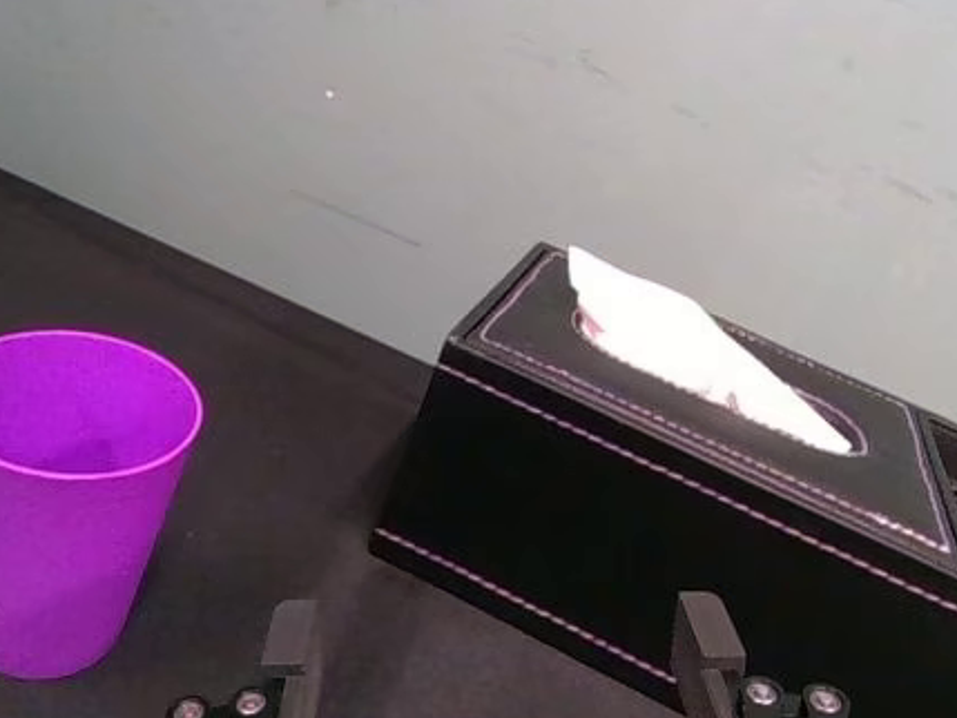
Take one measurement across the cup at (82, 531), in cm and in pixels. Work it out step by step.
Real size ~ 9.4 cm
Edge pixels: (57, 330), (99, 659)
Size in pixels = sqrt((99 - 57)**2 + (659 - 330)**2) = 332 px
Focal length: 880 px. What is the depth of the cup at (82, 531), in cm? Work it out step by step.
Distance = focal length * real size / size in pixels = 880 * 9.4 / 332 = 24.9 cm
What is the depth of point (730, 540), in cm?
27.4
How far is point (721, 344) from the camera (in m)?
0.314
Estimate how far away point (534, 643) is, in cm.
31.5
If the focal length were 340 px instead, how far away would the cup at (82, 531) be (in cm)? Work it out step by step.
Distance = focal length * real size / size in pixels = 340 * 9.4 / 332 = 9.6 cm
